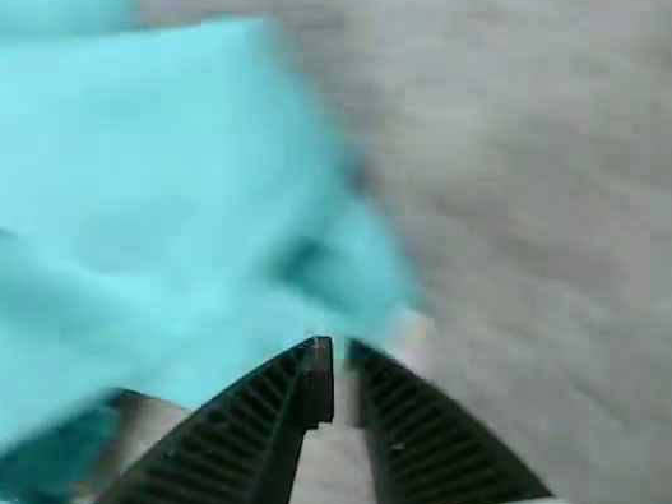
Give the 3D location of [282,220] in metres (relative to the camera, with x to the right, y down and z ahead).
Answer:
(-0.014, -0.008, 0.148)

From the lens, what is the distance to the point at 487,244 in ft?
0.510

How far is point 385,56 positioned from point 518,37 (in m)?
0.032

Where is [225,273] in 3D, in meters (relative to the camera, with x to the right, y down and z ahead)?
(-0.028, 0.006, 0.150)

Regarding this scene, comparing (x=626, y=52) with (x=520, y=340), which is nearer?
(x=626, y=52)

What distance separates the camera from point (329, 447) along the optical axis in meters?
0.180

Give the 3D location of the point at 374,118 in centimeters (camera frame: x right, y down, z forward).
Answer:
(1.0, -3.3, 14.4)

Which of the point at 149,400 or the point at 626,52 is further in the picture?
the point at 149,400

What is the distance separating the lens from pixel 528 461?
181 mm

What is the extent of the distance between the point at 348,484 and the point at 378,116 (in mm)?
115

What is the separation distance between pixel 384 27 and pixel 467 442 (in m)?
0.095

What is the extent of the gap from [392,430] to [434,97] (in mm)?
83

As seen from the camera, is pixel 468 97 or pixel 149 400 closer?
pixel 468 97

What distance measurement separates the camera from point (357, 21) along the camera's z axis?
137 millimetres

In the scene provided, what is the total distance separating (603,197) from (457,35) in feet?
0.186

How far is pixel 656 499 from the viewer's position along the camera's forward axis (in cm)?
18.2

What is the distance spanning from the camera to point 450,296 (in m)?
0.161

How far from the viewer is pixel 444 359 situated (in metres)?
0.168

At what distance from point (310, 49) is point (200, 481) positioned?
0.324 feet

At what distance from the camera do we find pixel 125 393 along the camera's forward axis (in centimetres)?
16.8

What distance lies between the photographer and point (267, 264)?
150mm
